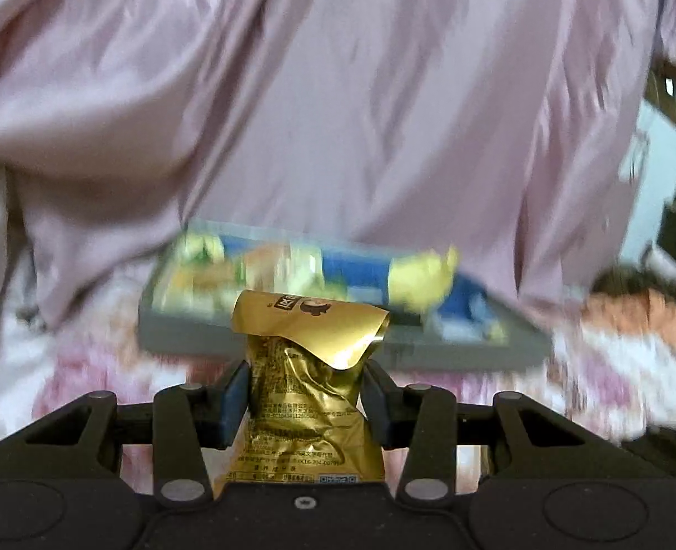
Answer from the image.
(1) depth of the crinkled gold foil snack packet at (307, 399)
a. 5.0 inches
b. 3.1 inches
Solution: a.
(2) Say the depth of the spot at pixel (293, 423).
a. 4.8 inches
b. 2.9 inches
Solution: a.
(3) depth from camera for the spot at pixel (114, 411)
a. 3.3 inches
b. 1.6 inches
c. 2.3 inches
Solution: a.
(4) Need depth of the spot at pixel (292, 271) from the camera.
a. 31.9 inches
b. 15.4 inches
c. 66.2 inches
Solution: b.
